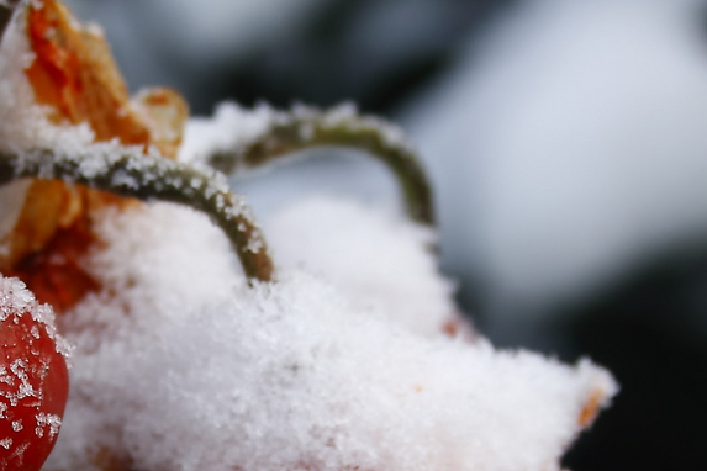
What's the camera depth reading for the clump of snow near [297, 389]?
10.4 centimeters.
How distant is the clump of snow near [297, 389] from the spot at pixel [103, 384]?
1.0 centimeters.
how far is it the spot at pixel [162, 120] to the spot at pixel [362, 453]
1.8 centimeters.
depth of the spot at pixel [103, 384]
10.8 centimeters.
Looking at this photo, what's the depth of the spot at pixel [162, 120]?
10.8 centimeters.
